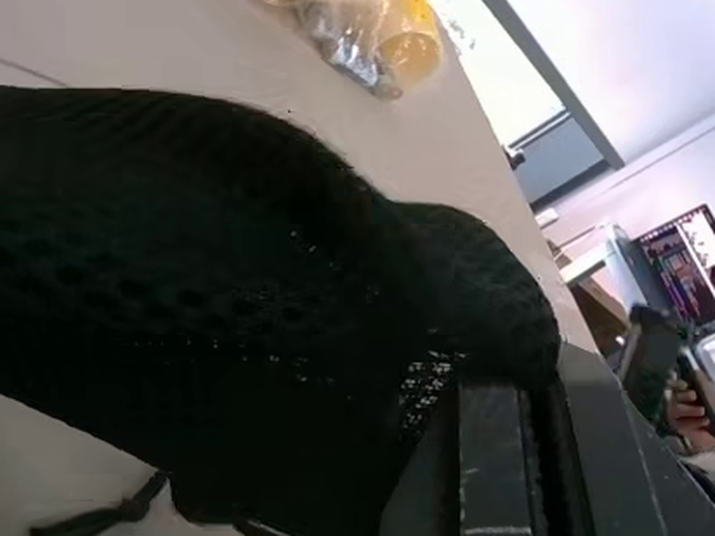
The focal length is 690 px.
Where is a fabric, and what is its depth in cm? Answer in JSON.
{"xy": [160, 268], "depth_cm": 8.6}
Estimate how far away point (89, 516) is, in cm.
15.7
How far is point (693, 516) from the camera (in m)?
0.07
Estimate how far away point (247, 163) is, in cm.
9.5
